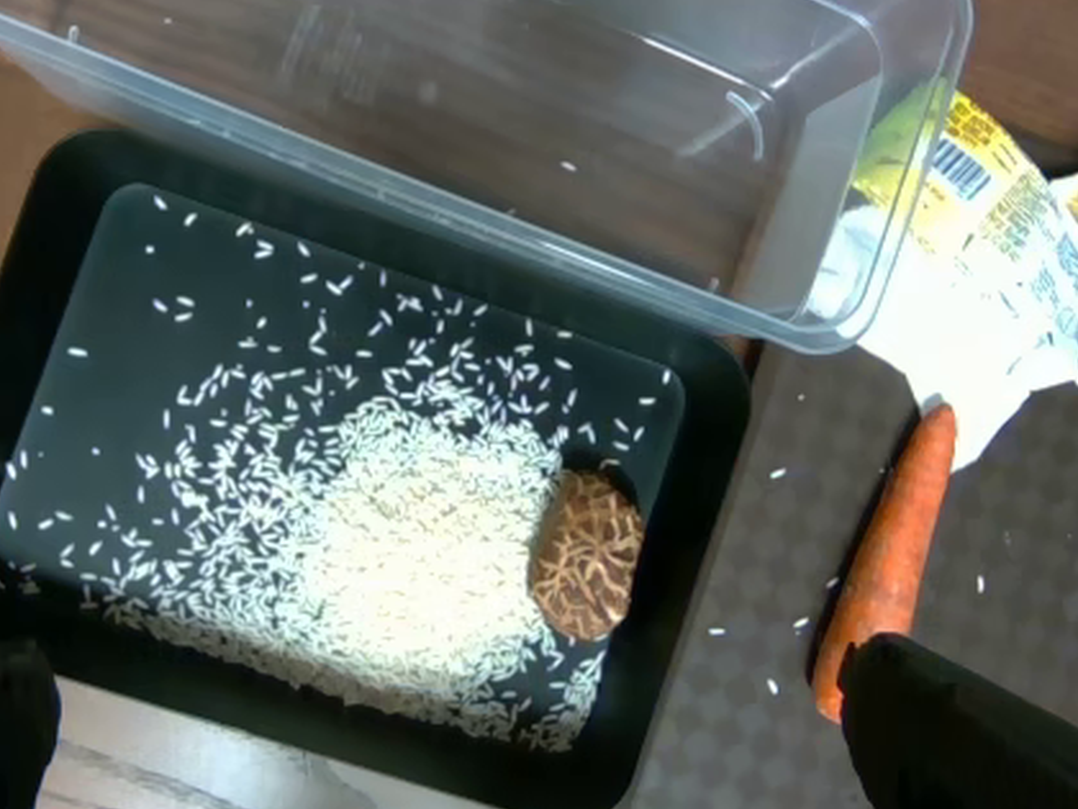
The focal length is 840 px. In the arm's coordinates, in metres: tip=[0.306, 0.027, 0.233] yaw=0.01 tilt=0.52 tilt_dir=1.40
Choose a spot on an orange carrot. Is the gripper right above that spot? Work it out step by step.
Orange carrot: pixel (889, 563)
Where the gripper would land: (388, 500)
Error right in the picture ≈ 0.200 m
Error up in the picture ≈ -0.023 m
Picture right, in the arm's axes = (cos(yaw), sin(yaw)) = (cos(0.01), sin(0.01)) = (1.000, 0.010)
Picture up, in the arm's axes = (-sin(yaw), cos(yaw)) = (-0.010, 1.000)
Move = error right · picture right + error up · picture up = 0.200 · (1.000, 0.010) + (-0.023) · (-0.010, 1.000) = (0.200, -0.021) m
New position = tip + move = (0.306, 0.027) + (0.200, -0.021) = (0.506, 0.006) m
Length of the move = √(0.200² + (-0.021)²) = 0.201 m
Lined up (within 0.02 m)? 0.201 ≥ 0.02, so no
